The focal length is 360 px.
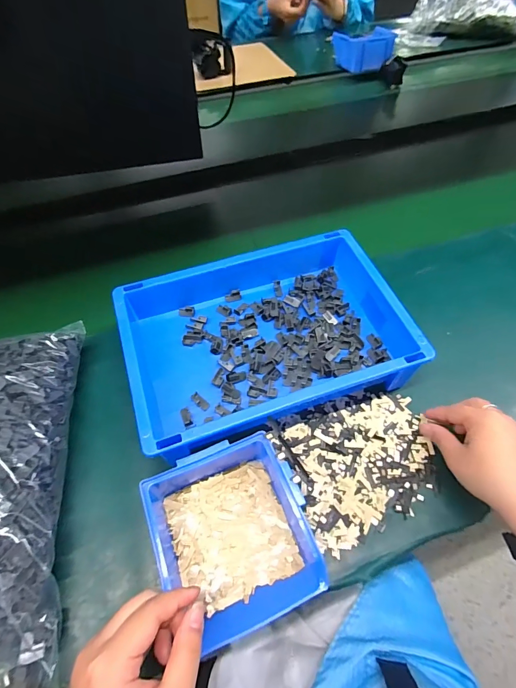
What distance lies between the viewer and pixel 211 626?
292 millimetres

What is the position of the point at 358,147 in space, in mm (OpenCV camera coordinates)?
(211, -413, 765)

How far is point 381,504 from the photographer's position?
0.36 m

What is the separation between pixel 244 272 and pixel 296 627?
0.47 m

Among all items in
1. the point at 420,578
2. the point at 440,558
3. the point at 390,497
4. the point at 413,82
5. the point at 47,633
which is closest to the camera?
the point at 47,633

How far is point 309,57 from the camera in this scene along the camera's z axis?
129.4 cm

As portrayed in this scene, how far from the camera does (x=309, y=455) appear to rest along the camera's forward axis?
15.14 inches

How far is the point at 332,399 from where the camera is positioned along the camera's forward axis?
42.3 centimetres

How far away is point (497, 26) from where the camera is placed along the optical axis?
3.434 feet

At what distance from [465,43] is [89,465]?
1.42 meters

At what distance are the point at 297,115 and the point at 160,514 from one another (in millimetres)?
965

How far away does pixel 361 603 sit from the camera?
44.1cm

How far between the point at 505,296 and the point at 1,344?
66.3cm

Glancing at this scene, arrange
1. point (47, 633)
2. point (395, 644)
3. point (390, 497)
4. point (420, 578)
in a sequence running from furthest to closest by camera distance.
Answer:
point (420, 578) > point (395, 644) > point (390, 497) > point (47, 633)

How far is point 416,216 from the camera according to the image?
2.094 ft

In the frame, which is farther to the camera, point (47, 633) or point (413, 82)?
point (413, 82)

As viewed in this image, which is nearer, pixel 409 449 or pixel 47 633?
pixel 47 633

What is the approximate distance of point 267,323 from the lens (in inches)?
18.06

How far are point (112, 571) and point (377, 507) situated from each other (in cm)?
25.9

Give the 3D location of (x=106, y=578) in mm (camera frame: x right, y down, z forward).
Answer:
(-139, 215, 334)

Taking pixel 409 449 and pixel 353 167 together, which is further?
pixel 353 167

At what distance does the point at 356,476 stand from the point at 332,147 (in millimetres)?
661

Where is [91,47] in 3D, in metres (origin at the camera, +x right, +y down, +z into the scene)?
(-0.252, -0.447, 0.549)
